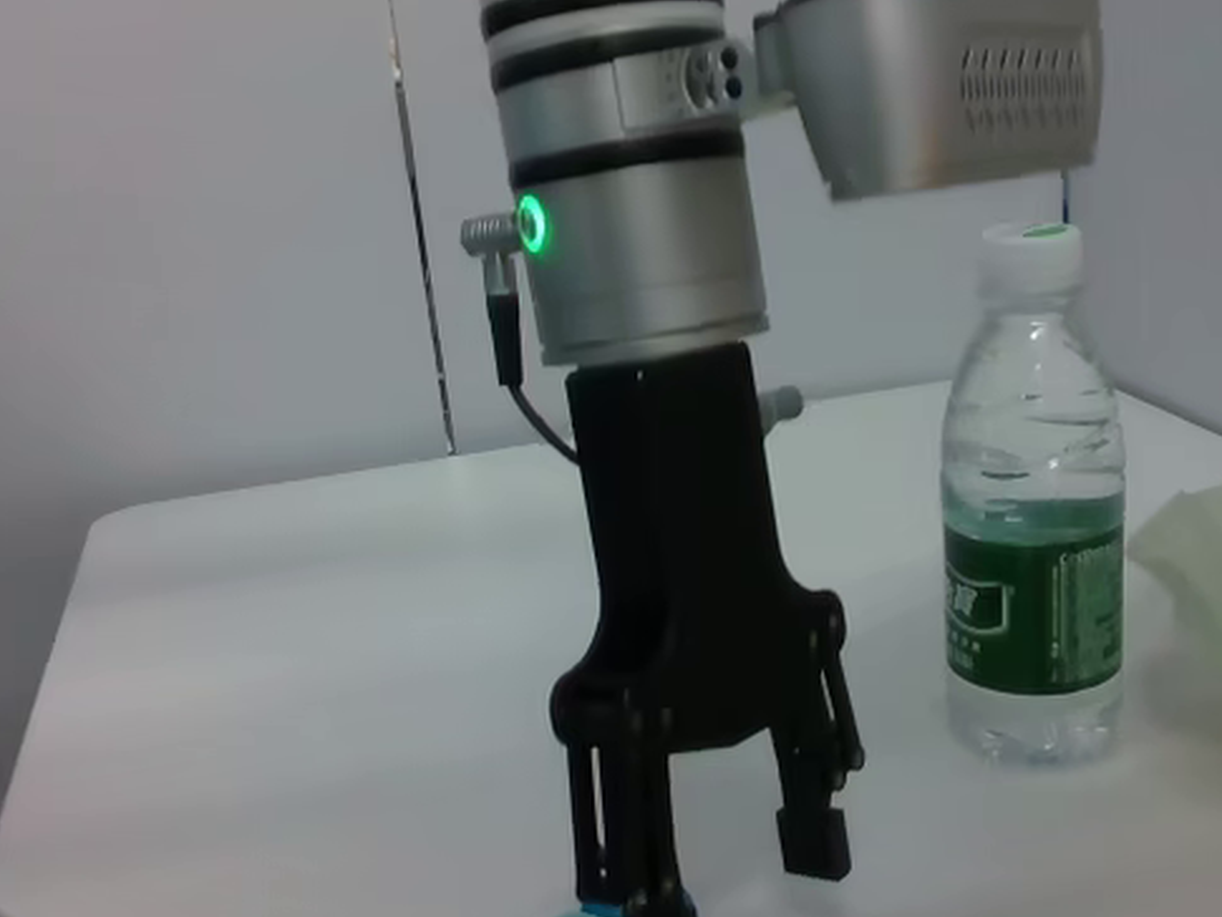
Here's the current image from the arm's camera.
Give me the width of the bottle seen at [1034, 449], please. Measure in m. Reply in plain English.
About 0.057 m across.
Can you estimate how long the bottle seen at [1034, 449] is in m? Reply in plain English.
About 0.180 m.
